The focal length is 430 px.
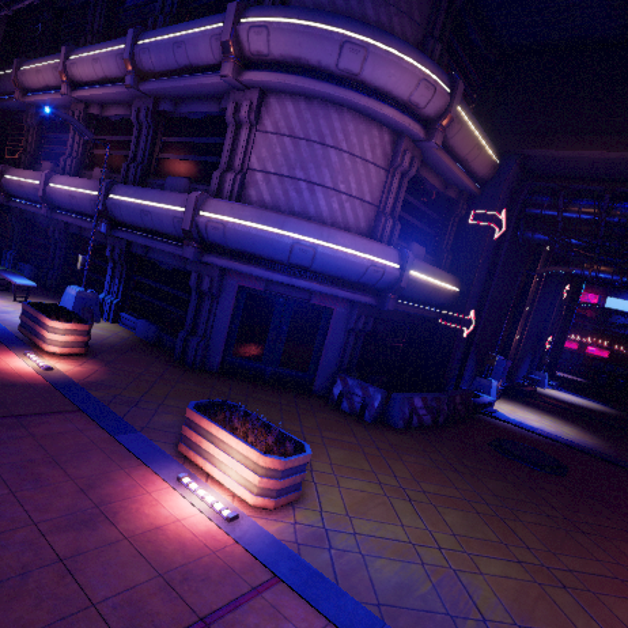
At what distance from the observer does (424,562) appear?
228 inches

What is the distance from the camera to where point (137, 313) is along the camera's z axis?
15.2 m

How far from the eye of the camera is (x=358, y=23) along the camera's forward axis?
10507 millimetres

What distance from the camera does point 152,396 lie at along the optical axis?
369 inches

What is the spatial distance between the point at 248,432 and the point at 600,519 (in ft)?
25.5

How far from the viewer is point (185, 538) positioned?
5.03 m

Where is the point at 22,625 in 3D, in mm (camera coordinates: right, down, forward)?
(-2432, 2608, 3446)

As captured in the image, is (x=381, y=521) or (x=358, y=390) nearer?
(x=381, y=521)

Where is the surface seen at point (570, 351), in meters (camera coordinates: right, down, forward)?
(33.92, 5.16, 57.64)

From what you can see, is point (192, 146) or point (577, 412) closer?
point (192, 146)

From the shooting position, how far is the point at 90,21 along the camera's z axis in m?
17.9

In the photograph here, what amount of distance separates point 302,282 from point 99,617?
849 cm

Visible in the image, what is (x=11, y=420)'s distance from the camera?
22.2 feet

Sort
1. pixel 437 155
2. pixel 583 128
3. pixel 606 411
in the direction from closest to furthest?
pixel 437 155
pixel 583 128
pixel 606 411

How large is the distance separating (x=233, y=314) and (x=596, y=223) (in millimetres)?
15268

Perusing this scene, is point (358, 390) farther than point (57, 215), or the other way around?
point (57, 215)

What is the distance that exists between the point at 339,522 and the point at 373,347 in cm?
905

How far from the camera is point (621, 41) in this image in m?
14.1

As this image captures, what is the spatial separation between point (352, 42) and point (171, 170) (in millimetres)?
7095

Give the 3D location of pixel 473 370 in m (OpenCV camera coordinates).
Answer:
(7.54, 2.74, 20.48)

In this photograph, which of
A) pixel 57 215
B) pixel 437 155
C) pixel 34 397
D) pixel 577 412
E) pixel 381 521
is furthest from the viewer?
pixel 577 412

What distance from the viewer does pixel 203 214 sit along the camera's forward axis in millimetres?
11471

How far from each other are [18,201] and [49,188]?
169 inches
